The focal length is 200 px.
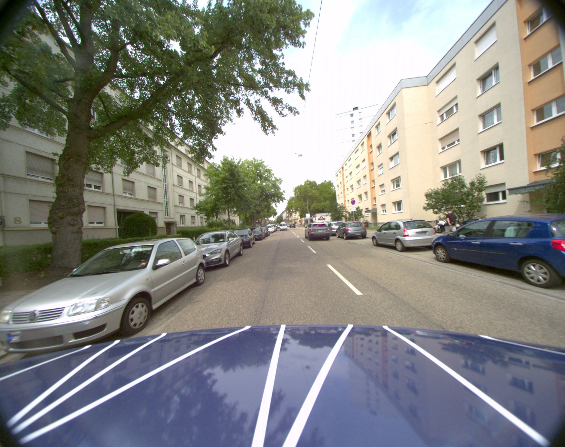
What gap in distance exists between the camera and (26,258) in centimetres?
641

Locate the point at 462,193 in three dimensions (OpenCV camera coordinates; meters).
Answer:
(13.04, -2.31, 14.48)

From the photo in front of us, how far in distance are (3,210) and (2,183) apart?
1.52m

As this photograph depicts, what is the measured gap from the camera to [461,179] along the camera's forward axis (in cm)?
1516

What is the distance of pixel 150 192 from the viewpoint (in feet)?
77.4

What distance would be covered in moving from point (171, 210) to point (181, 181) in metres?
5.61

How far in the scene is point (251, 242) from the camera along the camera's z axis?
14428mm

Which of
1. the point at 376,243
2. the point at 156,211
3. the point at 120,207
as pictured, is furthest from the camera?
the point at 156,211

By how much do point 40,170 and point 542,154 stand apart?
31437 millimetres

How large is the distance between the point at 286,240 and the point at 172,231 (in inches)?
718

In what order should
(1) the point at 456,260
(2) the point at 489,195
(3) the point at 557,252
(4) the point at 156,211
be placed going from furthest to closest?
(4) the point at 156,211, (2) the point at 489,195, (1) the point at 456,260, (3) the point at 557,252

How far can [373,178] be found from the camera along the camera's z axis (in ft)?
102

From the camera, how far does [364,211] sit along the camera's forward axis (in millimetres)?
35457

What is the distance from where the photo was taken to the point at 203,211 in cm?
2521

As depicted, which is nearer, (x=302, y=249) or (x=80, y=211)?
(x=80, y=211)

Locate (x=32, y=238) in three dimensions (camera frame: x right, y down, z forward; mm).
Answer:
(-15411, 792, 12195)

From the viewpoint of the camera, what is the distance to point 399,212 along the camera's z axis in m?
23.1

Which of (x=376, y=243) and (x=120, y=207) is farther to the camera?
(x=120, y=207)

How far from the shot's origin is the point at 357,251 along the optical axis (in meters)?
10.9

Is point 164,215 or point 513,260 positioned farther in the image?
point 164,215

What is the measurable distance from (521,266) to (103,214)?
966 inches

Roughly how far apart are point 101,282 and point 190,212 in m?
32.1

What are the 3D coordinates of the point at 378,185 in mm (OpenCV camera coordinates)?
(13625, -5759, 28493)
